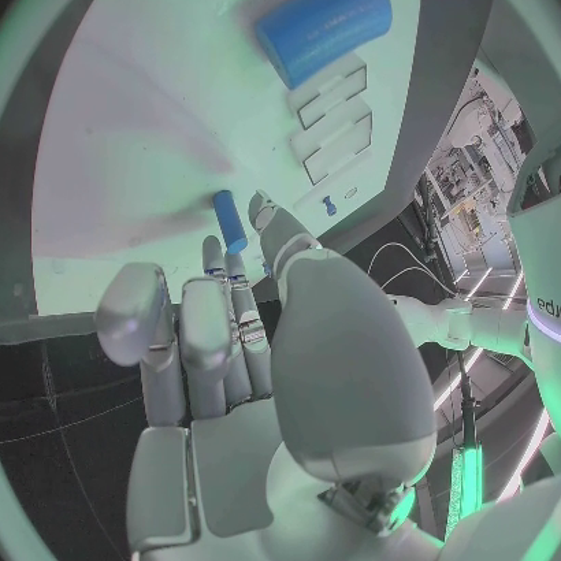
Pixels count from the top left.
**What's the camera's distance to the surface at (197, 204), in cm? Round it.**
roughly 14 centimetres

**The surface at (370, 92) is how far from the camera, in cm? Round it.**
roughly 11 centimetres

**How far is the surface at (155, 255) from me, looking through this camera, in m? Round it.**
roughly 0.16 metres

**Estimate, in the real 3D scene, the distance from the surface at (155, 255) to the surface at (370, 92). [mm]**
roughly 231 millimetres

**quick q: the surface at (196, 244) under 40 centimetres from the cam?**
yes

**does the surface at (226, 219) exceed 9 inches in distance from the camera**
no

